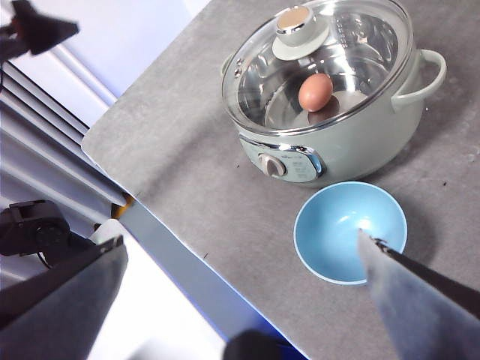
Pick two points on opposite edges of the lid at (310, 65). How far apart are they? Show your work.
True span: about 23.6 cm
Edge pixels: (223, 94), (412, 33)
Apparent span = sqrt((412 - 223)^2 + (94 - 33)^2) = 199 px
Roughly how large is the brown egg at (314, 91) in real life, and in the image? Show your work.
True span: about 5.4 cm
Edge pixels: (301, 106), (329, 77)
Apparent span = sqrt((329 - 301)^2 + (106 - 77)^2) = 40 px
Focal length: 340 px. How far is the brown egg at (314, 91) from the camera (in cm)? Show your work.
Depth = focal length * true span / apparent span = 340 * 5.4 / 40 = 45.9 cm
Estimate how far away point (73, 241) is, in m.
0.541
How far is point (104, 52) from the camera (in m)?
1.424
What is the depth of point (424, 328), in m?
0.095
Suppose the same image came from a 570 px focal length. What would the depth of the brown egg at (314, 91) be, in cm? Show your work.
Depth = focal length * true span / apparent span = 570 * 5.4 / 40 = 77.0 cm
